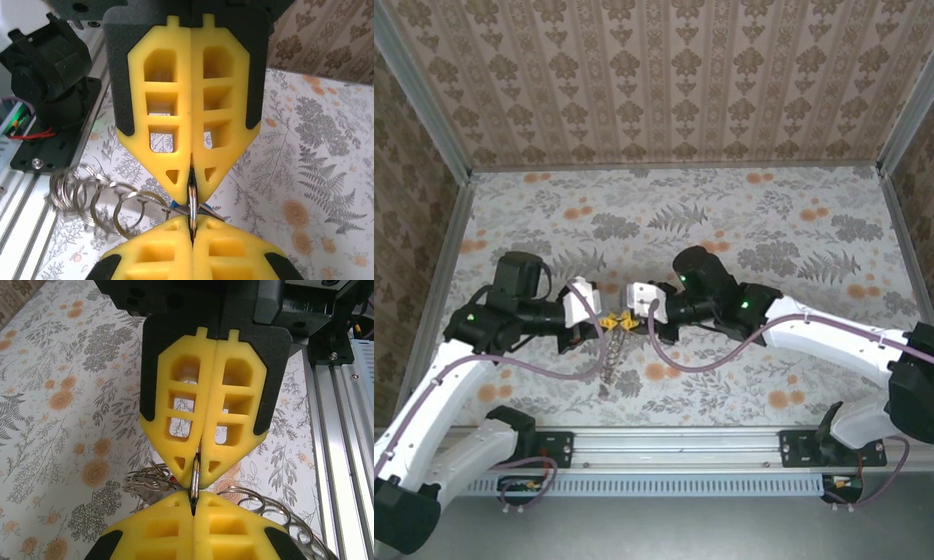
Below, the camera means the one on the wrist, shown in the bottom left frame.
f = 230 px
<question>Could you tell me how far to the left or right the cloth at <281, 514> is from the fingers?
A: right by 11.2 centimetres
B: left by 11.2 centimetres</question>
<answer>A</answer>
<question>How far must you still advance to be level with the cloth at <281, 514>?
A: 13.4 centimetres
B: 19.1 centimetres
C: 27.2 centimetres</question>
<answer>A</answer>
